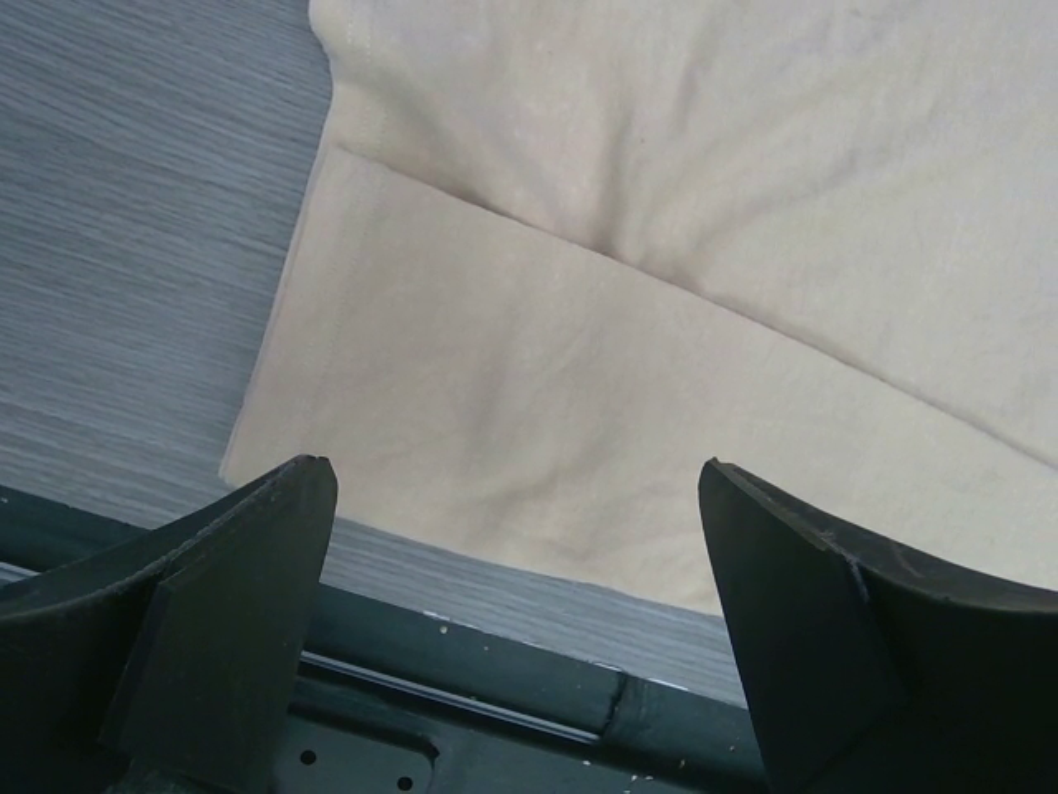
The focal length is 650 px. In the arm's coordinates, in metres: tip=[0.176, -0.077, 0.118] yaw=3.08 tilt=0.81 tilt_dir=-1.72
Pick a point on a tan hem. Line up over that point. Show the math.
Tan hem: at (546, 414)
Where the gripper would land: (493, 428)
Gap right in the picture ≈ 0.021 m
Gap up in the picture ≈ 0.005 m
Picture right, in the arm's axes = (cos(yaw), sin(yaw)) = (cos(3.08), sin(3.08)) = (-0.998, 0.062)
Picture up, in the arm's axes = (-sin(yaw), cos(yaw)) = (-0.062, -0.998)
Move = gap right · picture right + gap up · picture up = 0.021 · (-0.998, 0.062) + 0.005 · (-0.062, -0.998) = (-0.021, -0.004) m
New position = tip + move = (0.176, -0.077) + (-0.021, -0.004) = (0.155, -0.081) m
Length of the move = √((-0.021)² + (-0.004)²) = 0.021 m
Lined up before the move (within 0.02 m)? 0.021 ≥ 0.02, so no
